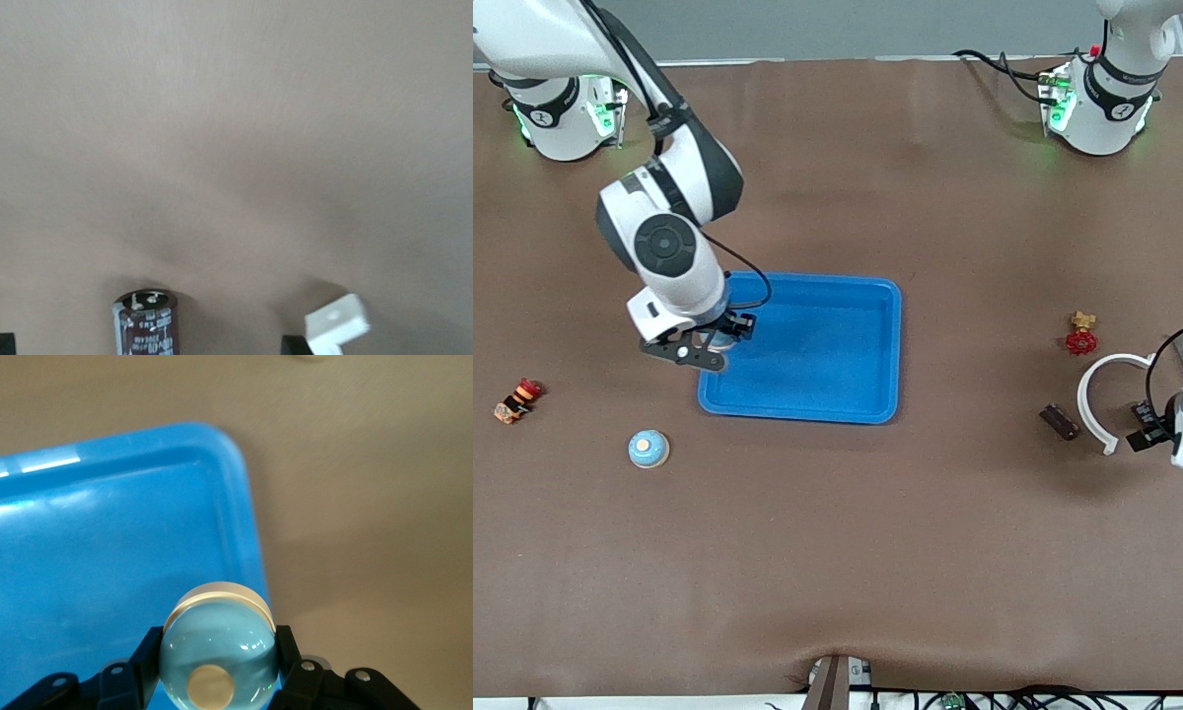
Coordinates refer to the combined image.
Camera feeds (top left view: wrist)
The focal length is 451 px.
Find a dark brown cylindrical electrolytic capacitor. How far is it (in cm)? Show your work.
Location: (148, 349)
Edges: (117, 350), (178, 346)
Size in pixels = √((178 - 117)² + (350 - 346)²) = 61 px
True size ≈ 2.8 cm
Distance from the camera = focal length × true size / size in pixels = 451 × 2.8 / 61 = 20.7 cm
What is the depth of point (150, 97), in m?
0.204
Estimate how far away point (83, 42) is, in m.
0.205
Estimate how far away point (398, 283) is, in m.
0.197
